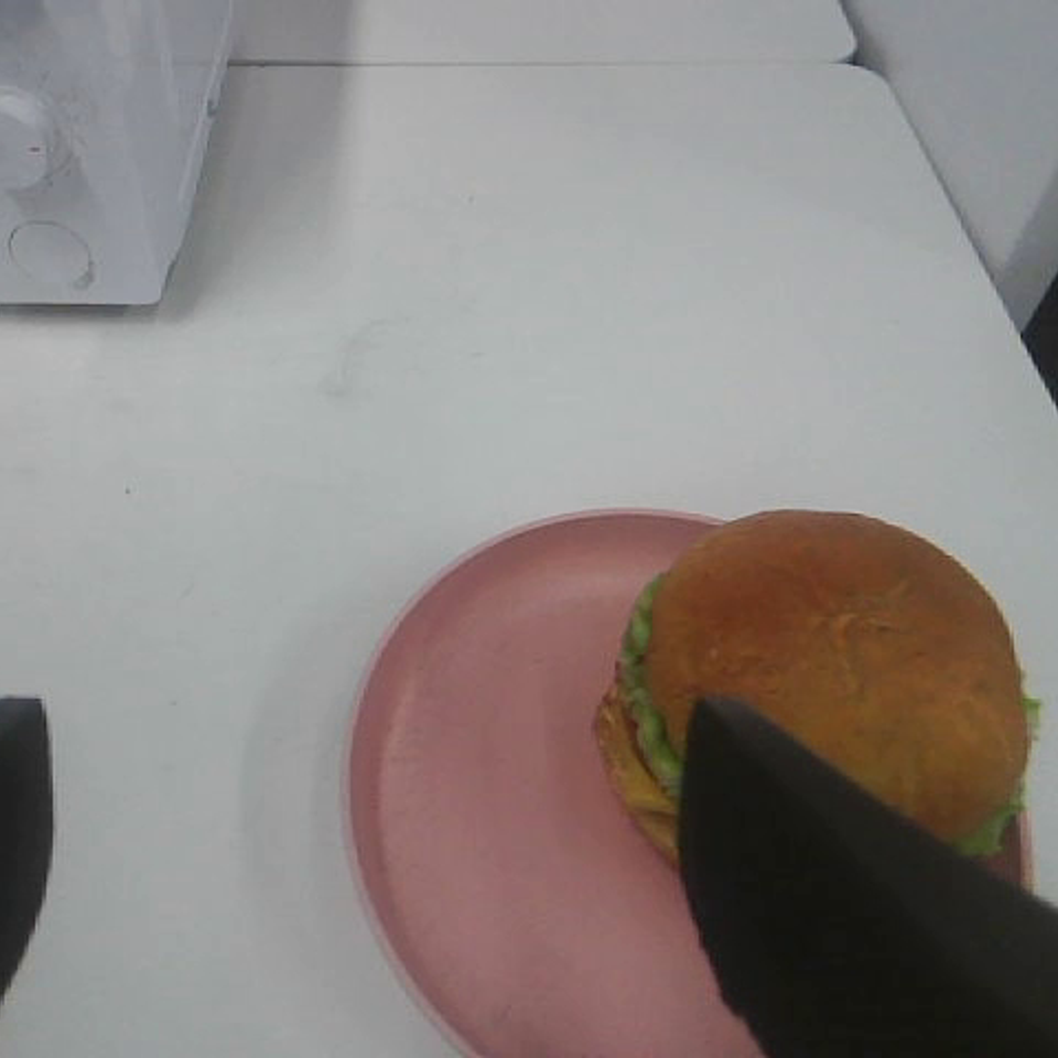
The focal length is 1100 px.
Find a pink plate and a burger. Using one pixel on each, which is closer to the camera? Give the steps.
Pink plate: pixel (492, 796), depth ≈ 36.7 cm
Burger: pixel (832, 668), depth ≈ 28.4 cm
Depths: 28.4 < 36.7
Closer: burger
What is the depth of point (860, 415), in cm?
48.5
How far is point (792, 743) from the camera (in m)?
0.105
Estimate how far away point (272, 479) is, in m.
0.468
